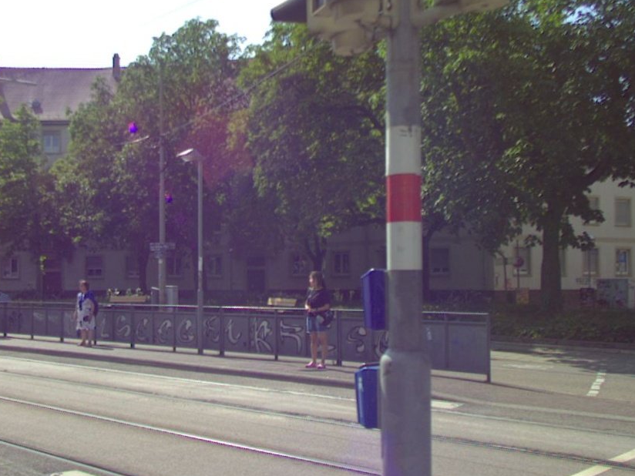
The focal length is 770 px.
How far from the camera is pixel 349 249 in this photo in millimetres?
50685

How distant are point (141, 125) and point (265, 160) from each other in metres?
7.10

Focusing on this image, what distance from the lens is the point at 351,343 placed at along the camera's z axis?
13155mm

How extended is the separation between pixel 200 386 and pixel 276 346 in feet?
9.85

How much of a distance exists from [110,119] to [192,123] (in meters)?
4.44

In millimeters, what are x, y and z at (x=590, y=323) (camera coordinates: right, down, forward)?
(6742, 2102, 20512)

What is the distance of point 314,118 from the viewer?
26216 millimetres

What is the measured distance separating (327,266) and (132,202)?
19.8 metres

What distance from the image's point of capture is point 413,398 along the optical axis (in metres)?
10.0

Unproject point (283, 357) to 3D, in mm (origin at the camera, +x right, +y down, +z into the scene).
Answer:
(-642, 2132, 14118)

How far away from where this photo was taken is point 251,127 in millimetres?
27591

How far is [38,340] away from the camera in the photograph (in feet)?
63.2

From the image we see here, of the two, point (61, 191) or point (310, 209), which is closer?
point (310, 209)

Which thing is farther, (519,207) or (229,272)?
(229,272)

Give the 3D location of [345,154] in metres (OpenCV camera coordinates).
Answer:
(0.89, -2.82, 27.38)

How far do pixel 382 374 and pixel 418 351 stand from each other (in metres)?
0.74

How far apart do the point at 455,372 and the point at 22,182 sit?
3538 cm

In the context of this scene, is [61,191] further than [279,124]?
Yes

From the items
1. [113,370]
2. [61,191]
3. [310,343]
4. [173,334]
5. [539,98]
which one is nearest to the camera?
[310,343]

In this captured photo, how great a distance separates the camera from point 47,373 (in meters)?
13.3

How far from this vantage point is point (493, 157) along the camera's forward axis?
75.0ft

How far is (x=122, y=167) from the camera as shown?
1270 inches

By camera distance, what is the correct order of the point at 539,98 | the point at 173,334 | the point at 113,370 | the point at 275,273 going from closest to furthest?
the point at 113,370 < the point at 173,334 < the point at 539,98 < the point at 275,273
